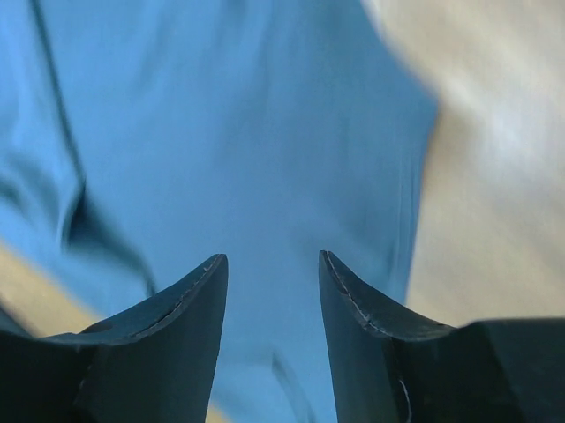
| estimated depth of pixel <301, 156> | 7.8 inches |
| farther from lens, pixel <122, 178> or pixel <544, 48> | Pixel <122, 178> |
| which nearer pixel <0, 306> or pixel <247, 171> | Pixel <247, 171> |
